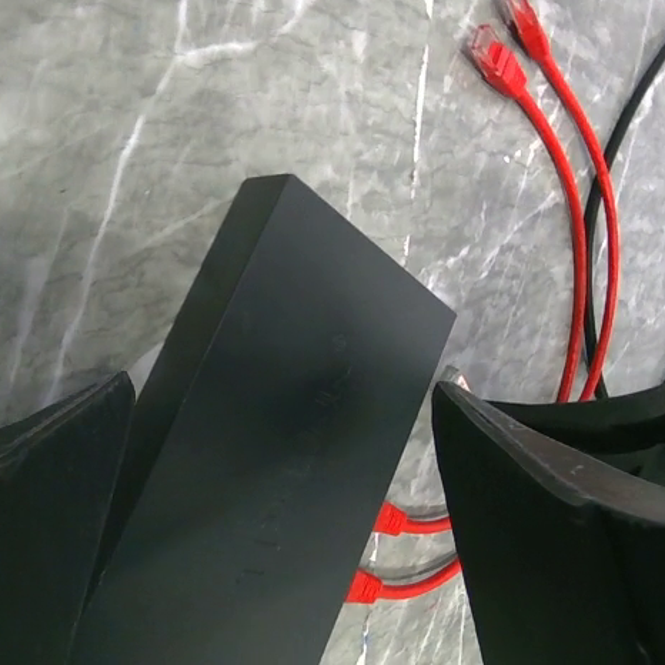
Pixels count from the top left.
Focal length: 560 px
Q: distance camera the small red connector @ 495,62
Answer in centimeters. Round it.
A: 24 cm
Q: 4 cm of clearance, enough for the small red connector @ 495,62? Yes or no?
A: yes
